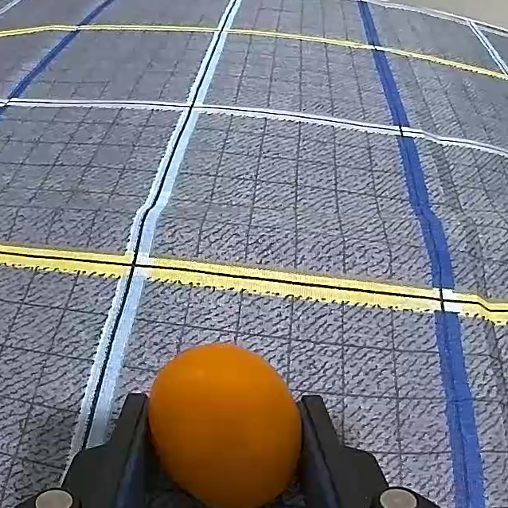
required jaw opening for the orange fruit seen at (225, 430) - 3.3 centimetres
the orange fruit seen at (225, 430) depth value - 9.8 centimetres
